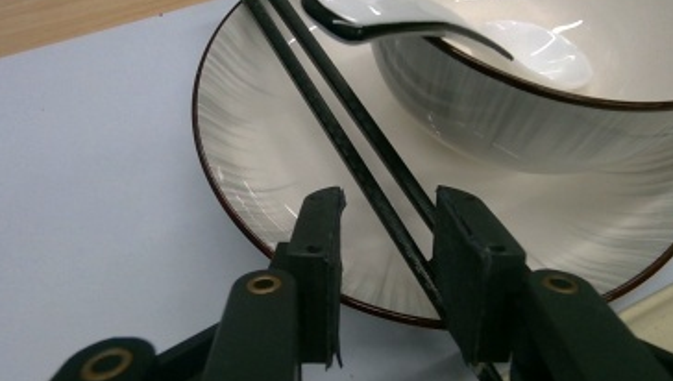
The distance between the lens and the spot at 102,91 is 7.5 inches.
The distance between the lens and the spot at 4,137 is 7.0 inches.
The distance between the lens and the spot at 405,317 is 4.0 inches.
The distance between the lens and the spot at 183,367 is 2.5 inches.
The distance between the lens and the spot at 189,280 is 5.7 inches.
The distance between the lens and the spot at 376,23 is 2.9 inches.
